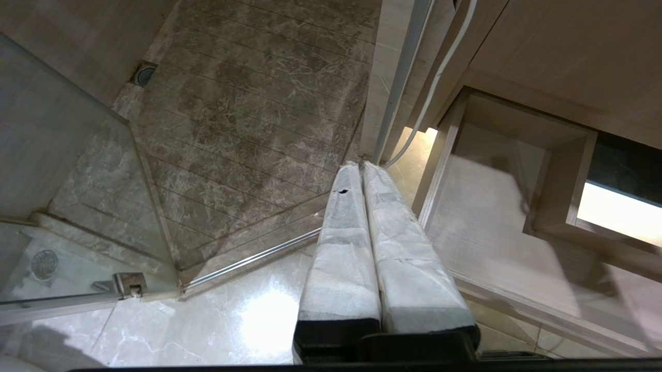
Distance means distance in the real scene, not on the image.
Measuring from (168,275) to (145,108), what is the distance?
0.544 metres

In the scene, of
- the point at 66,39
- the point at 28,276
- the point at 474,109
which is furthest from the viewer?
the point at 66,39

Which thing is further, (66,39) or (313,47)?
(313,47)

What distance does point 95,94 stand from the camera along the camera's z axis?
98.7cm

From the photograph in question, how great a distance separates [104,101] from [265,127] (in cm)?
49.8

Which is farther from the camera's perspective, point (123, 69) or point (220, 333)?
point (123, 69)

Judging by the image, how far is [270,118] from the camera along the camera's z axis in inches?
41.31

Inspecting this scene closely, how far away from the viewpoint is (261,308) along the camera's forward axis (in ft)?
3.072

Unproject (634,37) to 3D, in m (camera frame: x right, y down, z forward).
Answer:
(0.385, -0.192, 0.421)

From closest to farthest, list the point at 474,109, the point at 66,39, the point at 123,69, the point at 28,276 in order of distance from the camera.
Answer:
1. the point at 28,276
2. the point at 474,109
3. the point at 66,39
4. the point at 123,69

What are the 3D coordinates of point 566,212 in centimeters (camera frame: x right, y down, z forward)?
(45.8, 4.5, 64.4)

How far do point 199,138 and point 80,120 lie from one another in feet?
0.984

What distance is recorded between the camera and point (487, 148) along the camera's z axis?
79.8cm

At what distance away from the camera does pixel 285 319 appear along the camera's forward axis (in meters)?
0.933

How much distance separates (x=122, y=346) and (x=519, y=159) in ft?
3.735

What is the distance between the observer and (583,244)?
72.8 cm

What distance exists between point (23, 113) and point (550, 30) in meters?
0.938

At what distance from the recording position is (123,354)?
0.902m

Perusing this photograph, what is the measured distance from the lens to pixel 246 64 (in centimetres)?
109.5

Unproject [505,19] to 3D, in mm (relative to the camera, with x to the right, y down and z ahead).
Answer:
(243, -236, 460)

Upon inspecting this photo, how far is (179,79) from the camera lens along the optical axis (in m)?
1.078

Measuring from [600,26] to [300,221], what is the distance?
748 mm

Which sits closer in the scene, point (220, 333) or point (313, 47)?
point (220, 333)
